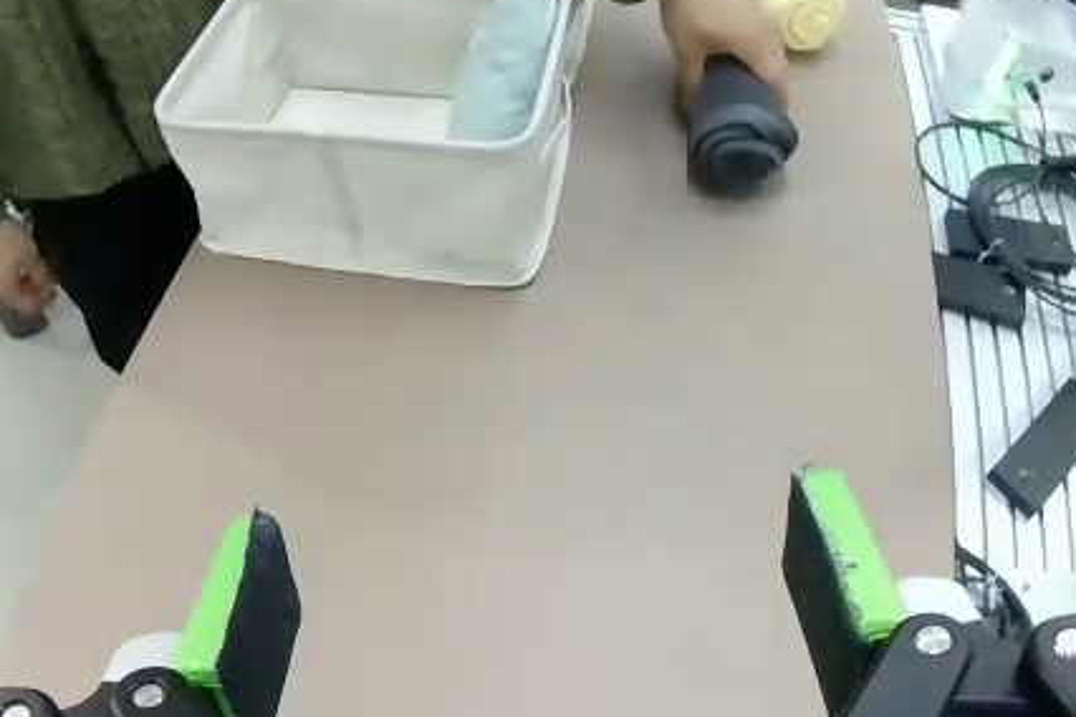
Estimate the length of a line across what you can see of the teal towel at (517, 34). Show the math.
Physical size: about 5.6 cm
Opposite edges: (478, 24), (551, 44)
Size in pixels = sqrt((551 - 478)^2 + (44 - 24)^2) = 76 px
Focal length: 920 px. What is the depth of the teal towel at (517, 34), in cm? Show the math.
Distance = focal length * physical size / size in pixels = 920 * 5.6 / 76 = 67.8 cm
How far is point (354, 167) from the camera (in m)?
0.620
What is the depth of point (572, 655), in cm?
49.7
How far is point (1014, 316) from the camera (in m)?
0.771
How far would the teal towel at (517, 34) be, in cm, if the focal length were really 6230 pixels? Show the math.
Distance = focal length * physical size / size in pixels = 6230 * 5.6 / 76 = 459.1 cm
